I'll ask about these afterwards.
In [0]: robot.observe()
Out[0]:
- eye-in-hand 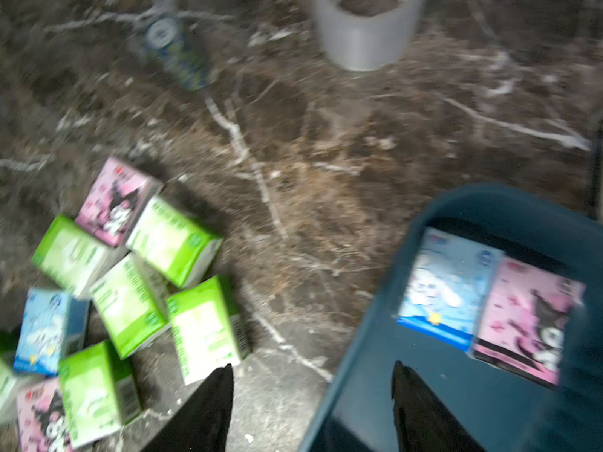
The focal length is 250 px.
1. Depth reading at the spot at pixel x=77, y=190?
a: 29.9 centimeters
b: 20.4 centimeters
a
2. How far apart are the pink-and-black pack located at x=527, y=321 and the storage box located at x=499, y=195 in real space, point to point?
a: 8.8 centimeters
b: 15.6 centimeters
a
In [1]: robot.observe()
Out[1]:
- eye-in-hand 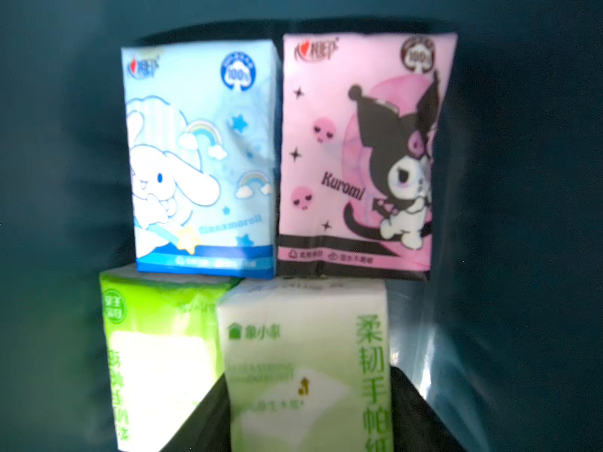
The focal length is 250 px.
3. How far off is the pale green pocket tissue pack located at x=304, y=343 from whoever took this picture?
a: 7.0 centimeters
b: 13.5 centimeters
a
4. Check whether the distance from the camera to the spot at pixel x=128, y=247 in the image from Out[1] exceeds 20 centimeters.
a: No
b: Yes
a
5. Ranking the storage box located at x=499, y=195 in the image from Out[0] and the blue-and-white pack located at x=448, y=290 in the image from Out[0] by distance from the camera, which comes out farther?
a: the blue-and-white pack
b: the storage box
a
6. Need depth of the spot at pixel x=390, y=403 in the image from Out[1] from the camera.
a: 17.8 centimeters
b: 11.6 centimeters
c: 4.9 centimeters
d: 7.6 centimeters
d
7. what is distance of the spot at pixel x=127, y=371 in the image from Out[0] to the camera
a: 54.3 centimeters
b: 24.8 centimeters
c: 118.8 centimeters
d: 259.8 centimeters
b
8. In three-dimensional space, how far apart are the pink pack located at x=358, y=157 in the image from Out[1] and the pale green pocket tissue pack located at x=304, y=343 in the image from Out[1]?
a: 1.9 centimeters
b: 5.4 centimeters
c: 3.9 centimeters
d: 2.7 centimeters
b
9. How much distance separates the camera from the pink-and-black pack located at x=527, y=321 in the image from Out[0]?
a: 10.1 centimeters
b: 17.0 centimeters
b
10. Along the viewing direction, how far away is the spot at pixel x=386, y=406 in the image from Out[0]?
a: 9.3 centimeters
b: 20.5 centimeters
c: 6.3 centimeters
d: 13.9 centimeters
b
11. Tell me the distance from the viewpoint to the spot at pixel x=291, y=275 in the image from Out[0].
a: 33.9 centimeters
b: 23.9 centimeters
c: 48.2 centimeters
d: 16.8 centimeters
b
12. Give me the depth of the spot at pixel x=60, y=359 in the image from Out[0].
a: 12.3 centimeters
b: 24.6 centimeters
b
